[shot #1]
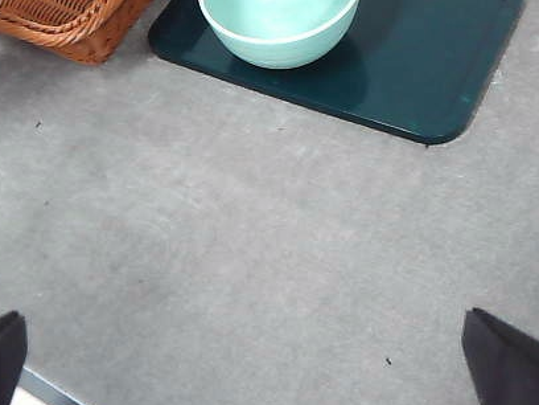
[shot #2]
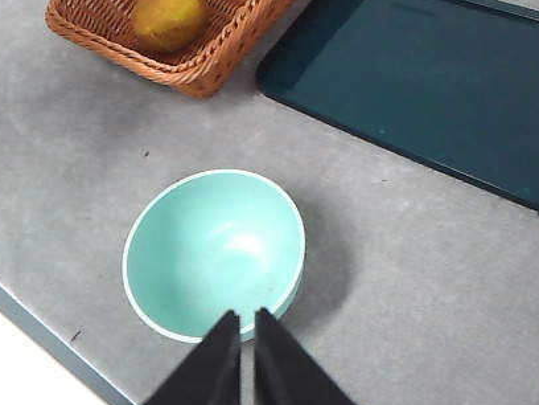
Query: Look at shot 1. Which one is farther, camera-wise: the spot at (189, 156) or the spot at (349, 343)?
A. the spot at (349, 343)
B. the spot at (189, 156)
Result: B
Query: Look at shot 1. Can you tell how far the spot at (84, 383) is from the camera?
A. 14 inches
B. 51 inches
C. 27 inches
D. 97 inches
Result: A
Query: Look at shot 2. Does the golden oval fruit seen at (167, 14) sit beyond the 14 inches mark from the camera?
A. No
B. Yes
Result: B
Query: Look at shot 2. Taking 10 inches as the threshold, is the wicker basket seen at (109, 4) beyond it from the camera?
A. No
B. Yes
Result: B
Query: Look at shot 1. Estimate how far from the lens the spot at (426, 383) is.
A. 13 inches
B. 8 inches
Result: A
